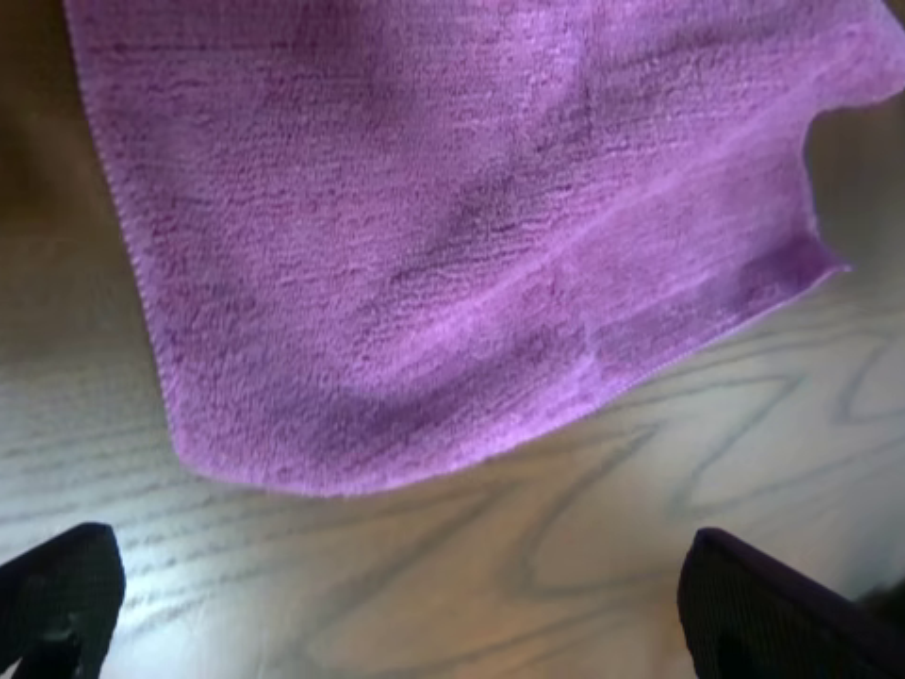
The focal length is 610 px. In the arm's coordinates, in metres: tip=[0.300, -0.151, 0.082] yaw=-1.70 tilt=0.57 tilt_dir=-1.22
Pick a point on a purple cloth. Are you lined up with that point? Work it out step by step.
Purple cloth: pixel (462, 200)
Going straight down, the gripper lands at: (246, 414)
Error right in the picture ≈ 0.072 m
Error up in the picture ≈ 0.057 m
Picture right, in the arm's axes = (cos(yaw), sin(yaw)) = (cos(-1.70), sin(-1.70)) = (-0.129, -0.992)
Picture up, in the arm's axes = (-sin(yaw), cos(yaw)) = (0.992, -0.129)
Move = error right · picture right + error up · picture up = 0.072 · (-0.129, -0.992) + 0.057 · (0.992, -0.129) = (0.047, -0.079) m
Target = tip + move = (0.300, -0.151) + (0.047, -0.079) = (0.347, -0.230) m
Distance to move = √(0.047² + (-0.079)²) = 0.092 m
Lined up (within 0.02 m)? 0.092 ≥ 0.02, so no
